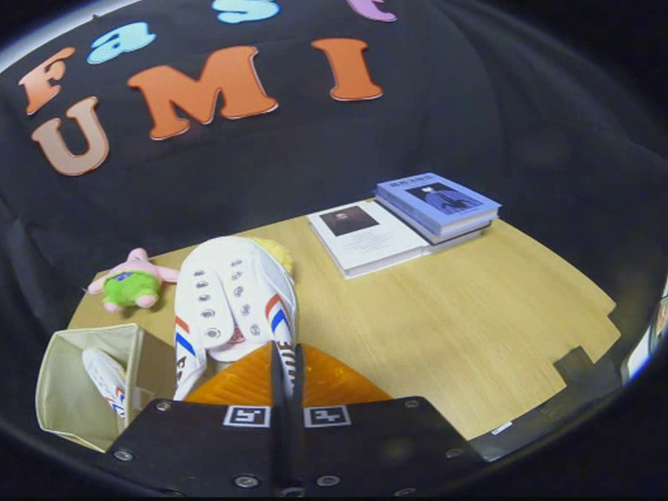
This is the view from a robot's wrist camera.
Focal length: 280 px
how much further is point (119, 136) than the wooden table at (468, 331) from the cam
(Unit: centimetres) Leave out the unit.

15.1

Which is farther from the spot the photo was taken from, the open beige fabric storage box at (78, 391) or point (115, 263)?

point (115, 263)

I'd like the distance from the camera to point (370, 57). (Unit: centimetres) Leave out the unit.

59.3

Is point (329, 153) nearer than 50 cm to the camera or not?

No

Is it more than 20 cm from the camera to point (399, 391)?

Yes

Depth reading at point (464, 75)? (Unit: centimetres) Leave out the unit.

68.2

Estimate the camera's range to point (351, 196). (Unit: centimetres) Leave out the unit.

86.0

